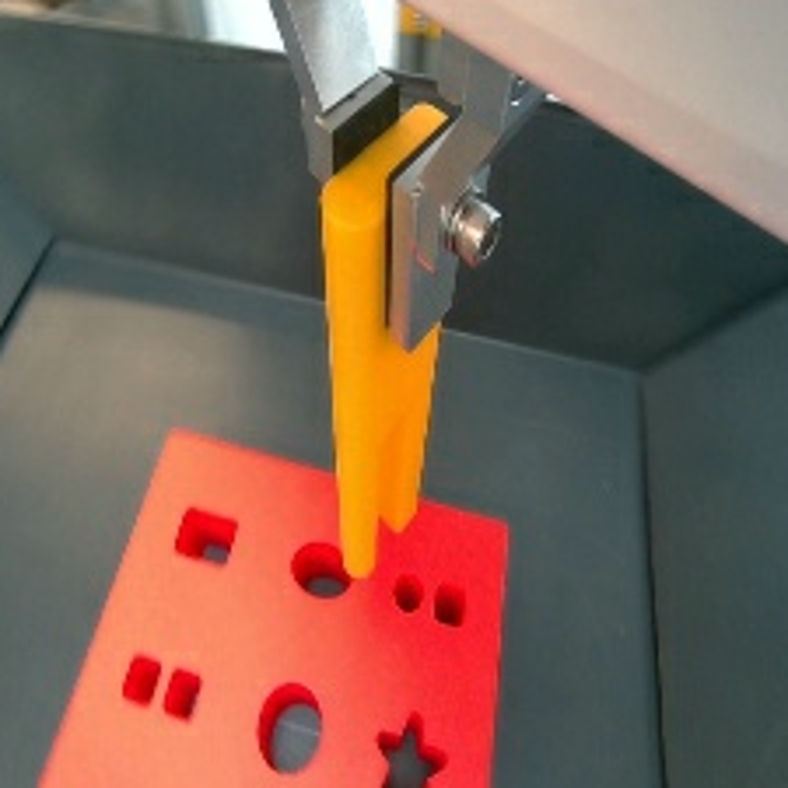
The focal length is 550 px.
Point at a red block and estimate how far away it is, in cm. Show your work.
Position in the image: (211, 632)
Opposite edges: (96, 638), (494, 667)
Size in pixels = √((494 − 96)² + (667 − 638)²) = 399 px
Real size ≈ 23.0 cm
Depth = focal length × real size / size in pixels = 550 × 23.0 / 399 = 31.7 cm
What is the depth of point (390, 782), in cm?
31.5
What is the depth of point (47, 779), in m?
0.285
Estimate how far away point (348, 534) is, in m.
0.218
